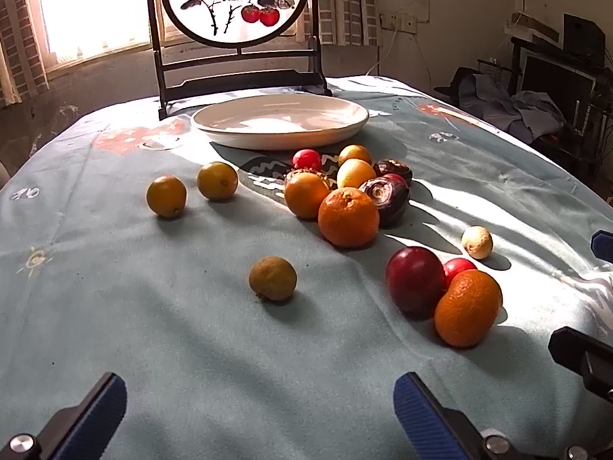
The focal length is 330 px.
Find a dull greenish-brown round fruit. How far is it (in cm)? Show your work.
Location: (272, 279)
Edges: (249, 274), (297, 283)
Apparent size = √((297 − 249)² + (283 − 274)²) = 49 px
Actual size ≈ 3.0 cm
Distance from the camera = focal length × actual size / apparent size = 330 × 3.0 / 49 = 20.2 cm
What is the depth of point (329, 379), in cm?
15.5
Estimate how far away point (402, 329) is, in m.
0.183
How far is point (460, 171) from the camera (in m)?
0.332
